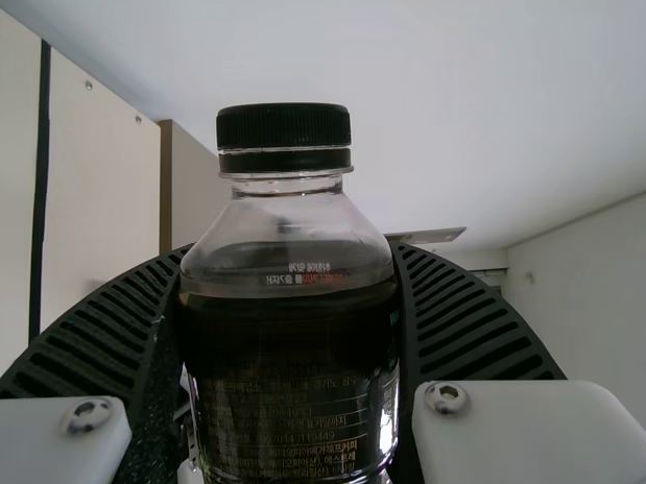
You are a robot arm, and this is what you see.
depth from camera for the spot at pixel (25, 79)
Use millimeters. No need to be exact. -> 517 mm
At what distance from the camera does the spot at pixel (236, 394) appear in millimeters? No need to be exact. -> 95 mm
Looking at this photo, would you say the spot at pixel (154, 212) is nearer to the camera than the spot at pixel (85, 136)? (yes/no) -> no
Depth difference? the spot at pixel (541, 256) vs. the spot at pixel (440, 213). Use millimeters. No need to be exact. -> 602 mm
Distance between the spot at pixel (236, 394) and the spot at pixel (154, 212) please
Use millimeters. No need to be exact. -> 744 mm
